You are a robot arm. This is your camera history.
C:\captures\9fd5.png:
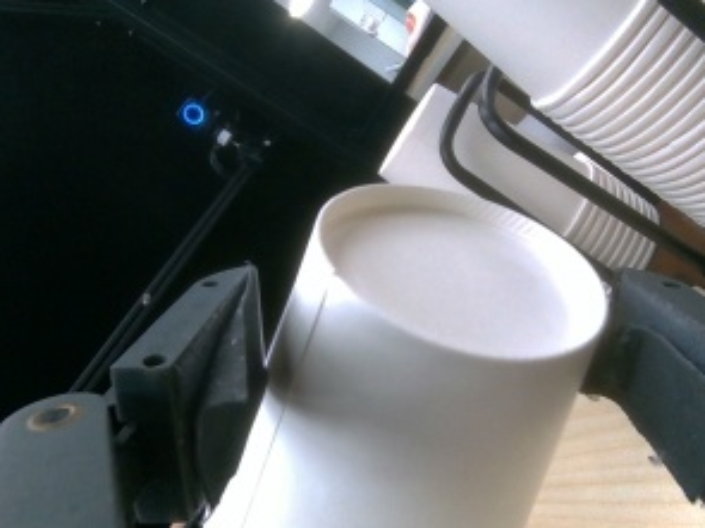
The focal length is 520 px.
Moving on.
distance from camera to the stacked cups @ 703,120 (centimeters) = 15.9
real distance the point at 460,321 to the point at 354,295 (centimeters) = 1.9
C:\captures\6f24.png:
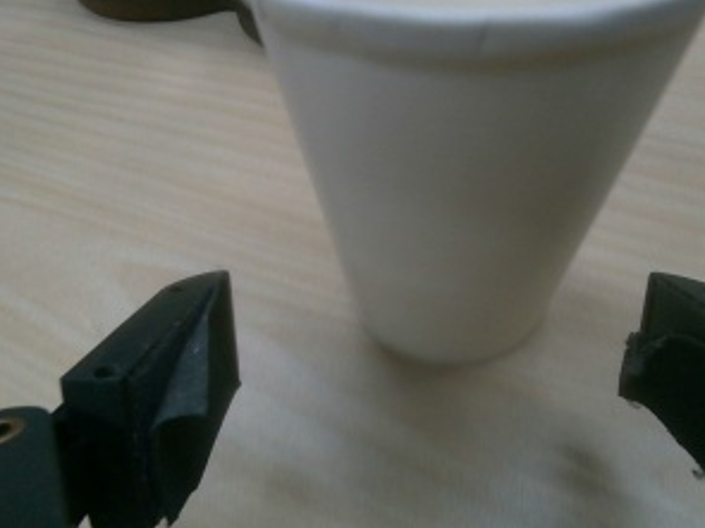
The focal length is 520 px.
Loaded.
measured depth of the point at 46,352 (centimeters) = 13.9
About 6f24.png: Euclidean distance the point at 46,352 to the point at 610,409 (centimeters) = 14.0
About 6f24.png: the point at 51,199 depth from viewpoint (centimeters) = 17.6
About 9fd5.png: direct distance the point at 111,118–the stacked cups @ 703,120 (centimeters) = 153.3
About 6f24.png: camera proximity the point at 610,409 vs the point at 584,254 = point at 610,409
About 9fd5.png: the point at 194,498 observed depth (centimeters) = 7.0
